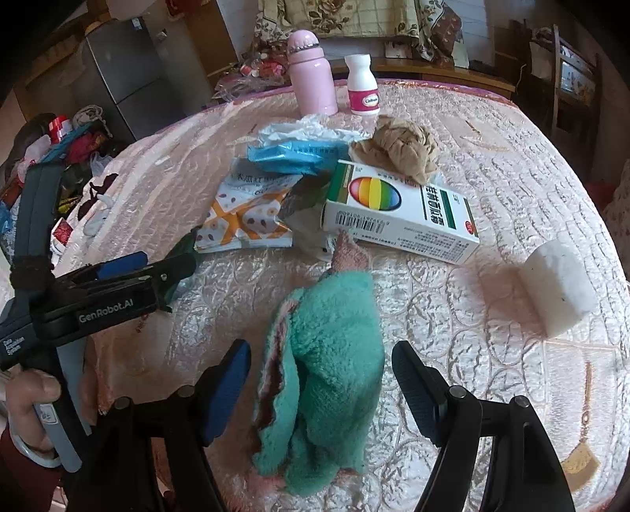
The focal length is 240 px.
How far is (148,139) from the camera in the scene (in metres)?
0.689

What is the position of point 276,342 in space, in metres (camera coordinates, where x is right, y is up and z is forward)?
(-0.017, -0.026, 0.093)

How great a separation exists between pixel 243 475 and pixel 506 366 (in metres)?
0.174

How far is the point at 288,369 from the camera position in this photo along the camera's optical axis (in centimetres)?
8.7

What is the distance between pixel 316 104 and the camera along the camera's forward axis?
0.324m

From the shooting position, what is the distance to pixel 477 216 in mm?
173

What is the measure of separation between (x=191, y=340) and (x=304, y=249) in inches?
4.40

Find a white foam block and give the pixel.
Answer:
(559, 288)

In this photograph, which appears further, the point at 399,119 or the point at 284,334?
the point at 399,119

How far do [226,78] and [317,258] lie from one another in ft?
5.454

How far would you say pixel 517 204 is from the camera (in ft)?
0.563

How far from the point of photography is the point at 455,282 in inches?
5.77

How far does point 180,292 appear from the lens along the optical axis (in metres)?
0.193

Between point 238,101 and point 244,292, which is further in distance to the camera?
point 238,101

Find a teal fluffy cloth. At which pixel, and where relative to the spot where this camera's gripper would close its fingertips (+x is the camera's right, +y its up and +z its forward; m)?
(335, 355), offset (0.005, 0.006, -0.038)

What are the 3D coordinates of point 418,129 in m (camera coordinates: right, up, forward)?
(0.067, 0.099, 0.130)

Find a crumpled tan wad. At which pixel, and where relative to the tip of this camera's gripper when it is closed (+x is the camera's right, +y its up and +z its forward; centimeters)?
(402, 146), offset (5.4, 12.3, 0.8)

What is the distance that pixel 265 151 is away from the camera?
0.592ft

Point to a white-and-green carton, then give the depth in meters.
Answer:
(402, 209), 0.135 meters

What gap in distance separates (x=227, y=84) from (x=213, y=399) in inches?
66.26
